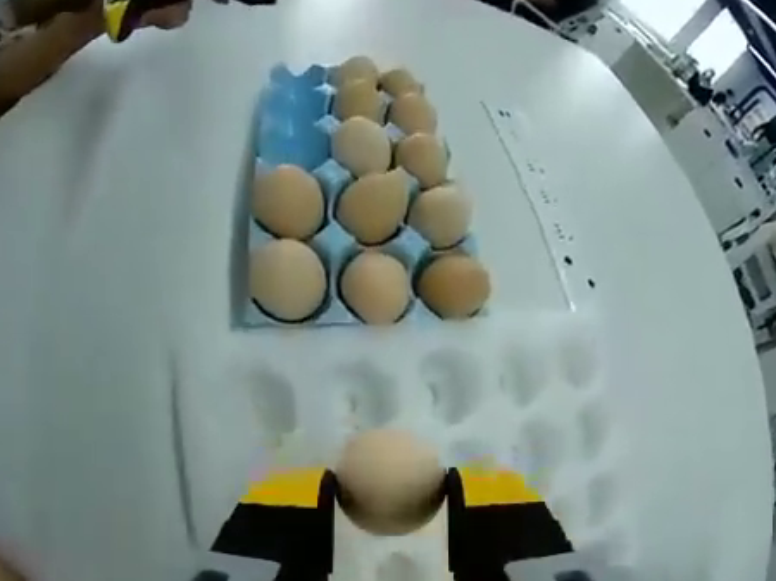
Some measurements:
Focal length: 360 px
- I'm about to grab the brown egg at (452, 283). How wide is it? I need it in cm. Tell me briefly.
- The brown egg at (452, 283) has a width of 3.9 centimetres.
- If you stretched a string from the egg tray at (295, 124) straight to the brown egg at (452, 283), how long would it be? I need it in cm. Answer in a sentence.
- Measured point to point, the egg tray at (295, 124) and the brown egg at (452, 283) are 16.4 centimetres apart.
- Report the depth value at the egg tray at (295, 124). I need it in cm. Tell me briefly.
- The depth of the egg tray at (295, 124) is 24.1 centimetres.
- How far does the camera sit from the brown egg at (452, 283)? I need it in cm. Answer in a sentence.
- The estimated depth of the brown egg at (452, 283) from the camera is 21.1 centimetres.
